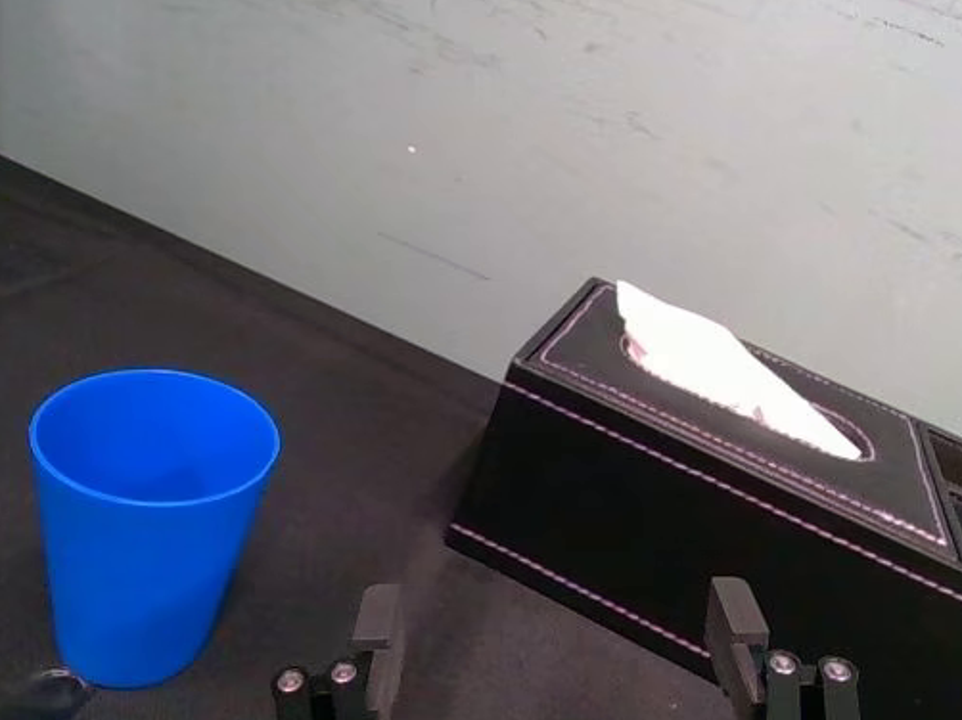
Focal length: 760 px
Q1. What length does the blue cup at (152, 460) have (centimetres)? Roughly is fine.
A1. 9 cm.

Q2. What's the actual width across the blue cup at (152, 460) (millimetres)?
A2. 54 mm.

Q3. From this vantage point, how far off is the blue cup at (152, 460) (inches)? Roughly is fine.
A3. 10 in.

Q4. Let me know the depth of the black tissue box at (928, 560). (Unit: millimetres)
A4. 257 mm.

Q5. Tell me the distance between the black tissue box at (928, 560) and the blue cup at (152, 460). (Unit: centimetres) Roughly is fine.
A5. 26 cm.

